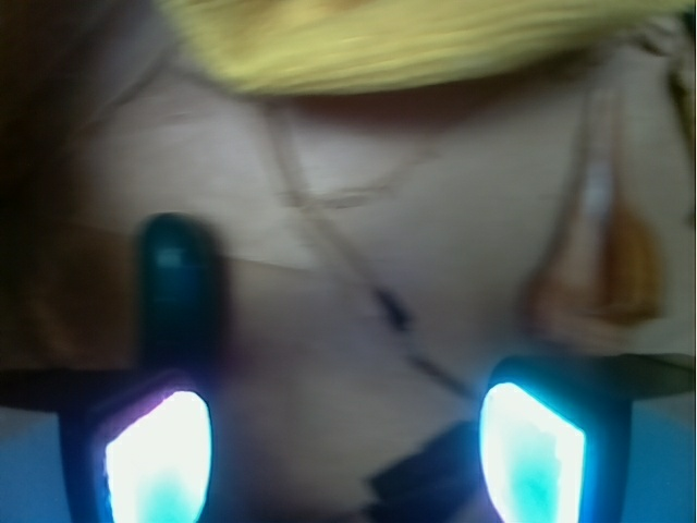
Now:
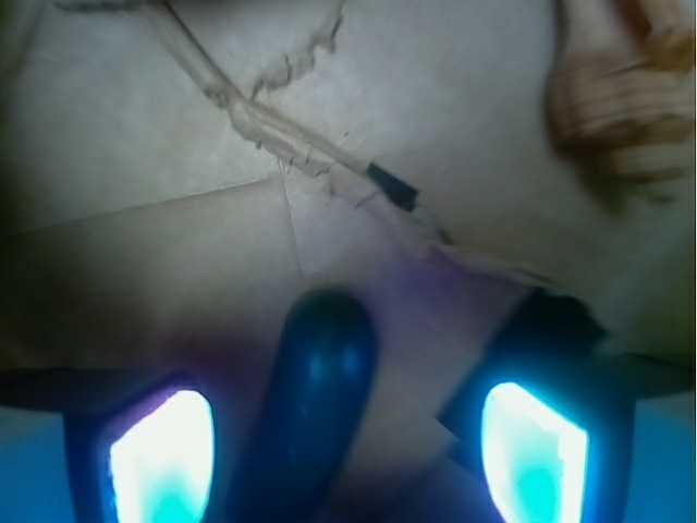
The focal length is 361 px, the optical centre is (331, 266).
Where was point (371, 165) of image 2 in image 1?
[386, 290]
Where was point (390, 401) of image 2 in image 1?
[335, 461]
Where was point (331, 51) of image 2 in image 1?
[392, 199]
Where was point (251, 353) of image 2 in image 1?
[242, 391]
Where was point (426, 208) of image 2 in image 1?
[415, 334]
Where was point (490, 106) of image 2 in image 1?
[488, 280]
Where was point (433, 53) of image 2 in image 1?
[462, 228]
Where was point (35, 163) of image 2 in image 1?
[117, 181]
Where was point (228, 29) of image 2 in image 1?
[318, 149]
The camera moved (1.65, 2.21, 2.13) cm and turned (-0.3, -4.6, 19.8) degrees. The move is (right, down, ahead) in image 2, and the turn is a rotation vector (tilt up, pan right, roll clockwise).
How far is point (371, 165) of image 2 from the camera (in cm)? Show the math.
Same point in image 1: (386, 290)
Lens distortion: small
Without the rotation = (386, 290) rotated by (0.3, 4.6, -19.8) degrees = (420, 263)
Disparity in y = 263 - 165 = 98 px
Pixels from centre = 263 - 266 = -3 px
Depth = (focal length * move down - pixels from centre * move ahead) / disparity = (361 * 2.21 - (-3) * 2.13) / 98 = (797.81 - (-6.39)) / 98 = 804.2 / 98 = 8.2 cm
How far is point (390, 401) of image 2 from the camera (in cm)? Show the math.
Same point in image 1: (335, 461)
Lens distortion: small
Without the rotation = (335, 461) rotated by (0.3, 4.6, -19.8) degrees = (430, 443)
Disparity in y = 443 - 401 = 42 px
Pixels from centre = 443 - 266 = 177 px
Depth = (focal length * move down - pixels from centre * move ahead) / disparity = (361 * 2.21 - 177 * 2.13) / 42 = (797.81 - 377.01) / 42 = 420.8 / 42 = 10.0 cm
